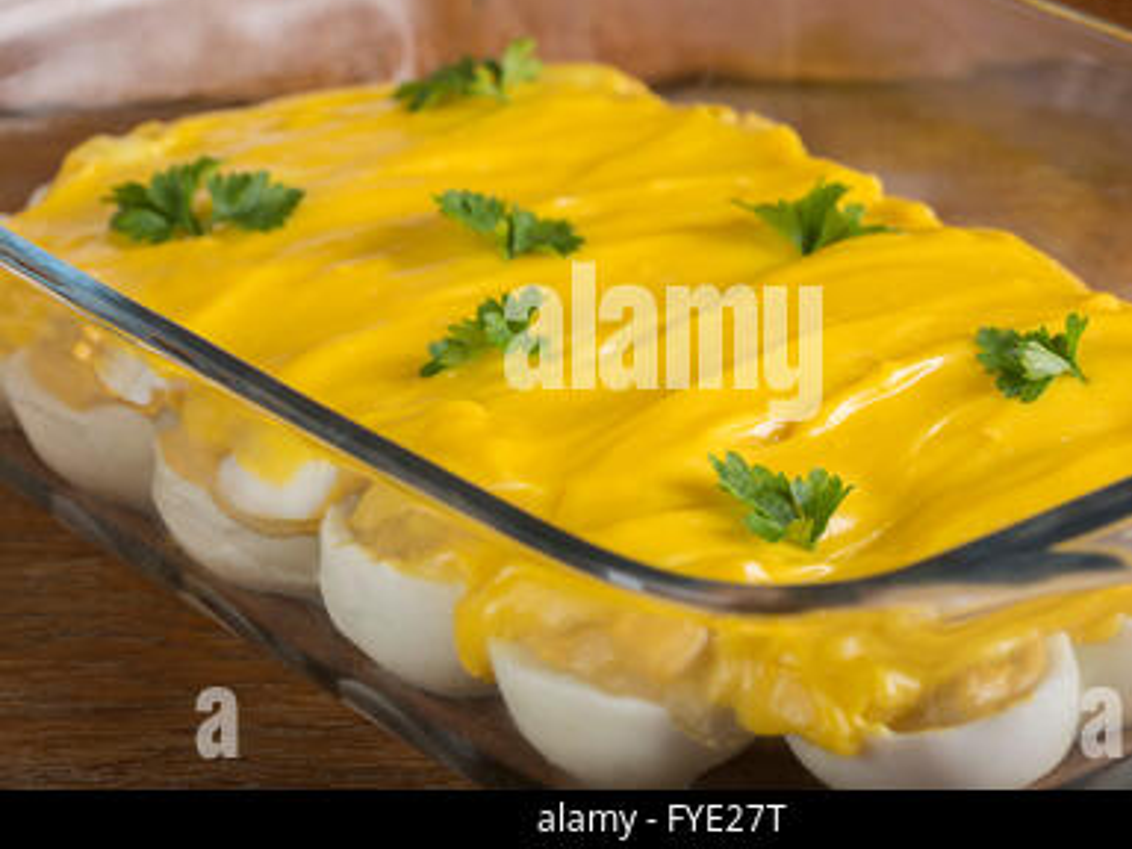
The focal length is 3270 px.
I'd like the distance from the camera to the spot at (36, 104). Use a full sentence.
The spot at (36, 104) has a depth from the camera of 81.2 cm.
Along the viewing direction, how far away is the green herb garnish at (181, 196)? Use a full sentence.
Relative to the camera, the green herb garnish at (181, 196) sits at a depth of 71.8 cm.
Need the camera-distance difference: the spot at (1106, 154) minus the egg white half at (968, 744). Use a full sentence.
The front-to-back separation from the egg white half at (968, 744) back to the spot at (1106, 154) is 22.2 cm.
Between the green herb garnish at (181, 196) and the egg white half at (968, 744), how far is it? Use a full sentence.
Taking depth into account, the egg white half at (968, 744) and the green herb garnish at (181, 196) are 24.7 cm apart.
How distant is the spot at (36, 104) from the spot at (1106, 154)? Use a full sentence.
The spot at (1106, 154) and the spot at (36, 104) are 26.4 cm apart.
How much is the distance from the spot at (856, 28) to the spot at (655, 234)? Use a full sentence.
From the spot at (856, 28) to the spot at (655, 234) it is 13.2 cm.
